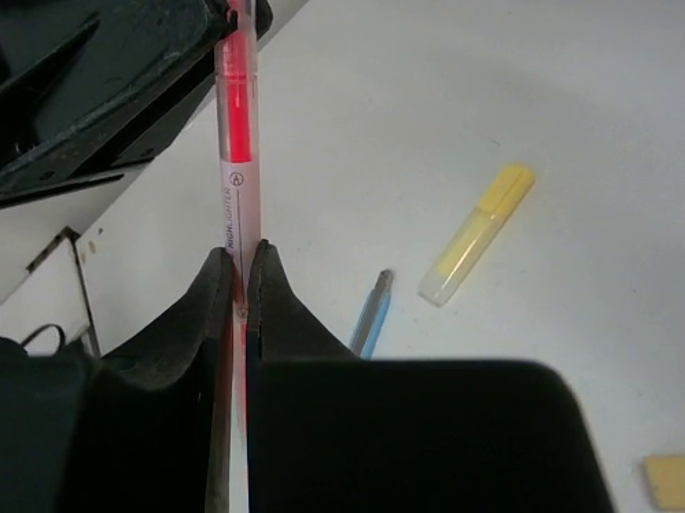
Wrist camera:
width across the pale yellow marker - 2.3 centimetres
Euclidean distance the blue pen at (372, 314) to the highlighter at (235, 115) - 31.2 centimetres
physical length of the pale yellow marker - 12.0 centimetres
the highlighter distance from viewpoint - 13.1 centimetres
